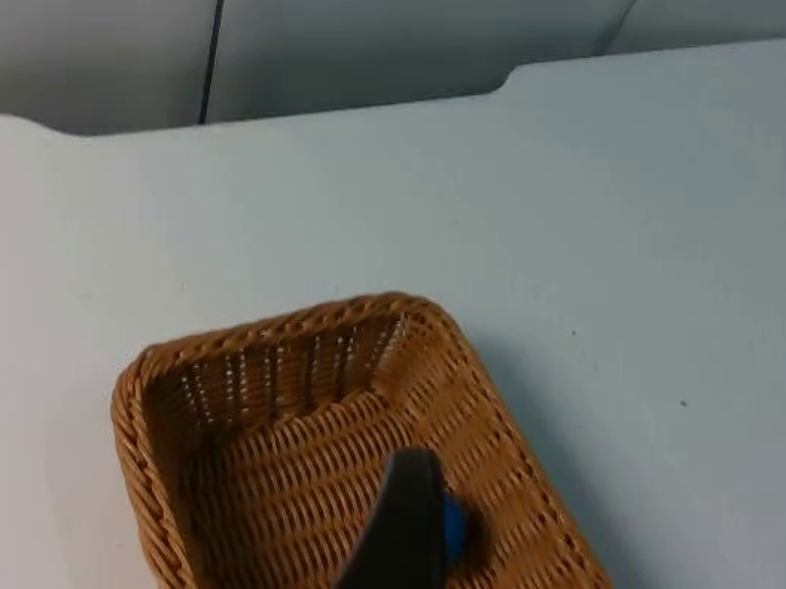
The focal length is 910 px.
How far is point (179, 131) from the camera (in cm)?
65.1
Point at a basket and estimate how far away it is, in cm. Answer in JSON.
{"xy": [273, 327], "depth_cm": 48.2}
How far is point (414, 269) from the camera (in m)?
0.626
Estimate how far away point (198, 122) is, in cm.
73.6
